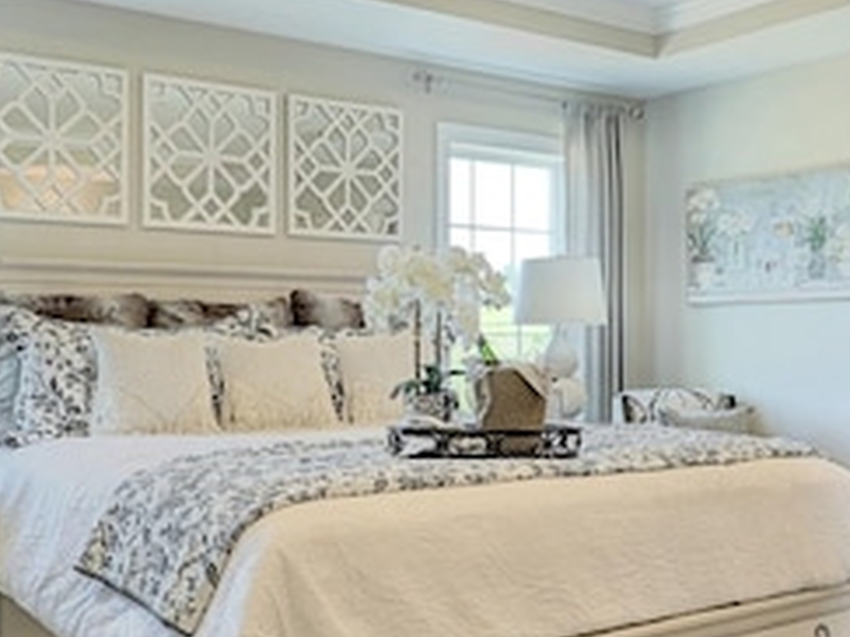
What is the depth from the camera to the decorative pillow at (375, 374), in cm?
396.3
